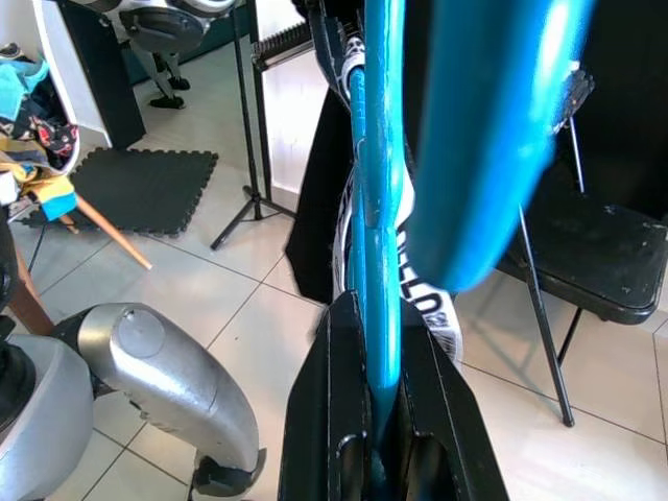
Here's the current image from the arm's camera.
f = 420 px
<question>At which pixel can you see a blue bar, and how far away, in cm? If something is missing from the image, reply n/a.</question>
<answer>(381, 209), 7.6 centimetres</answer>
